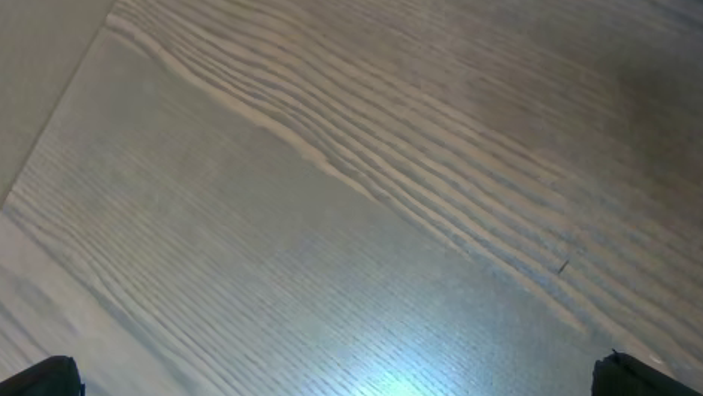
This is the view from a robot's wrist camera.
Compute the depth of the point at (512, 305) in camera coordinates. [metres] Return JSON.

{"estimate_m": 0.301}

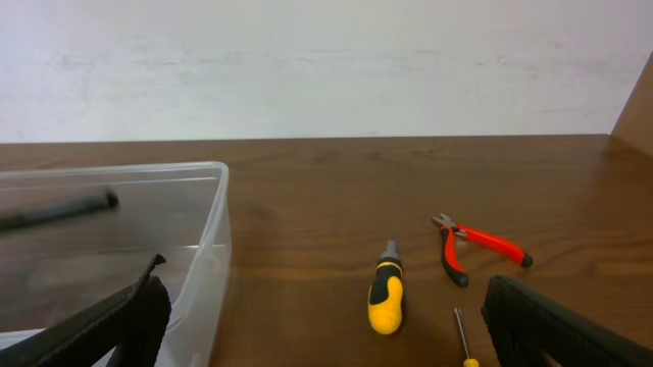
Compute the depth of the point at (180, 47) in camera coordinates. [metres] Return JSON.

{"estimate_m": 0.523}

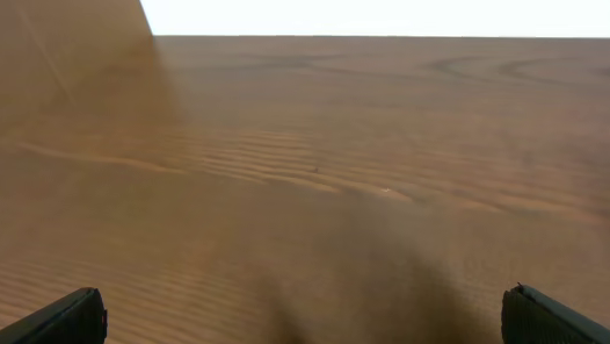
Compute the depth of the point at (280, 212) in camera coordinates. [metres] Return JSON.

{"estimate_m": 0.329}

